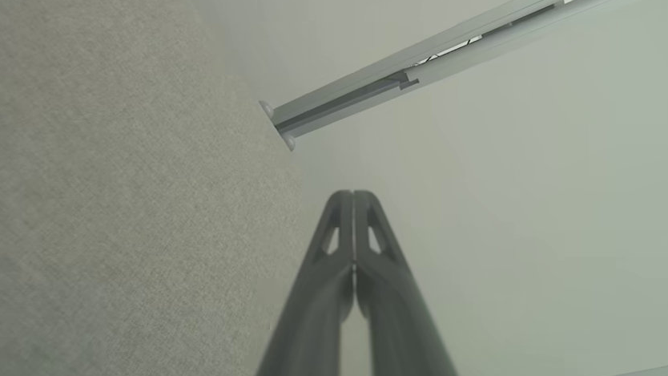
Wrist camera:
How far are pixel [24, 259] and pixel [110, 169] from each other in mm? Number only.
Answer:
59
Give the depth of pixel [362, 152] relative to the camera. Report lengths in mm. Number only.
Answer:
739
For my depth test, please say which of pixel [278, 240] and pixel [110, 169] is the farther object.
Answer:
pixel [278, 240]
